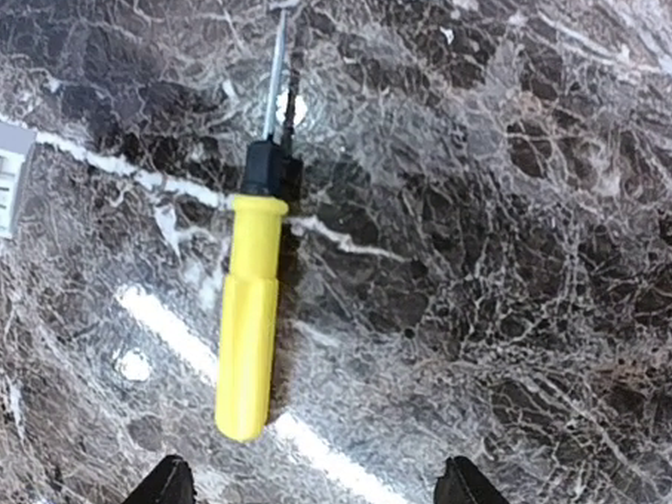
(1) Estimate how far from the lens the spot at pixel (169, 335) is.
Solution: 18.2cm
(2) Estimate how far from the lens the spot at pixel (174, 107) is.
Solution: 18.4cm
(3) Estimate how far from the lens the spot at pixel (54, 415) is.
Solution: 19.5cm
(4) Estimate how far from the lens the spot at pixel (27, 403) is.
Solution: 20.0cm
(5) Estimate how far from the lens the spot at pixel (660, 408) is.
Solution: 14.2cm
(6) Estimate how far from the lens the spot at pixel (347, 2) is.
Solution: 16.9cm
